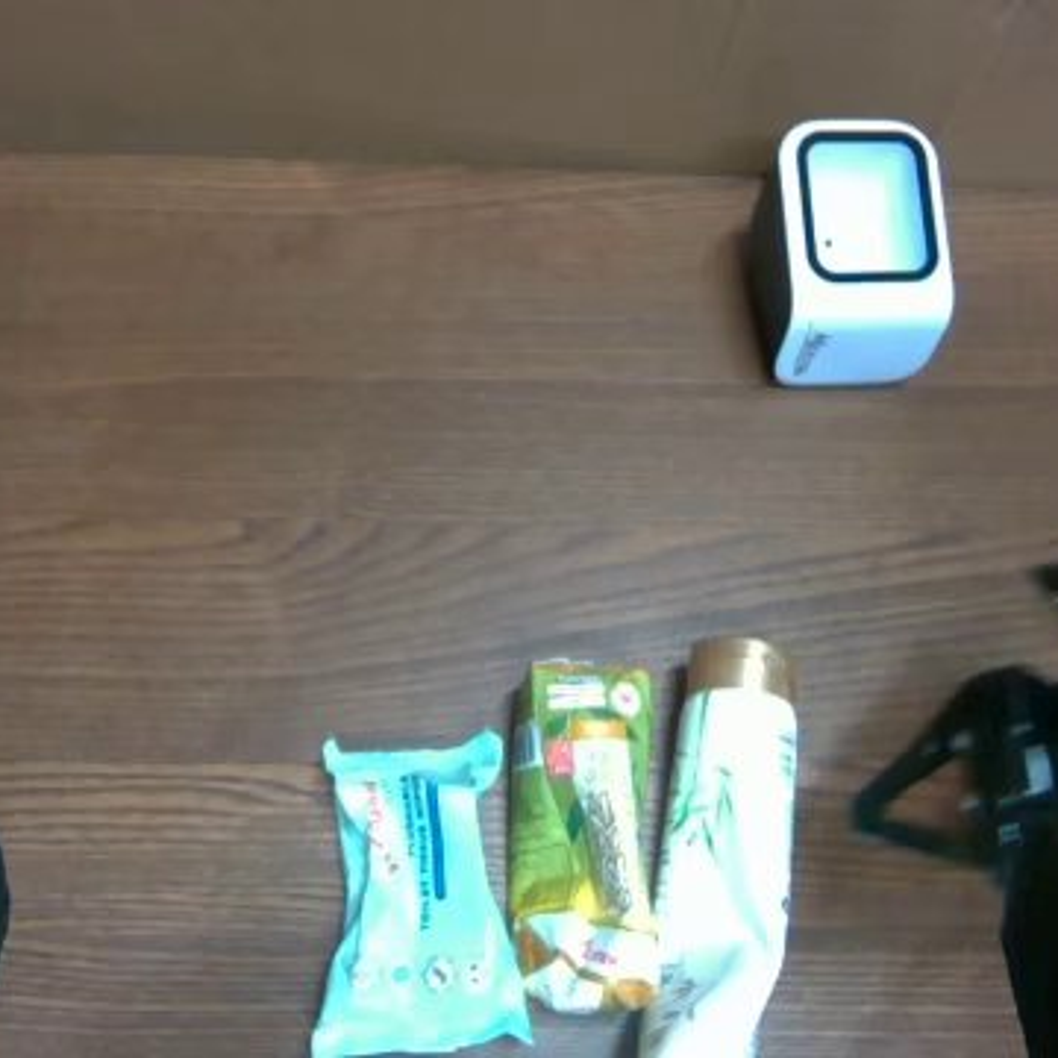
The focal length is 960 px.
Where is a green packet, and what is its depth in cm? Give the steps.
Pixel: (586, 709)
Endpoints: (512, 838), (638, 836)
Size in the image = sqrt((638 - 512)^2 + (838 - 836)^2) = 126 px
Physical size ≈ 5.3 cm
Distance from the camera = focal length * physical size / size in the image = 960 * 5.3 / 126 = 40.4 cm
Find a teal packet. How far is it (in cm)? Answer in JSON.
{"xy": [421, 997], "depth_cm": 36.6}
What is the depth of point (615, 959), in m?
0.36
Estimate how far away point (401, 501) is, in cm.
48.8
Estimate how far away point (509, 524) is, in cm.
48.6
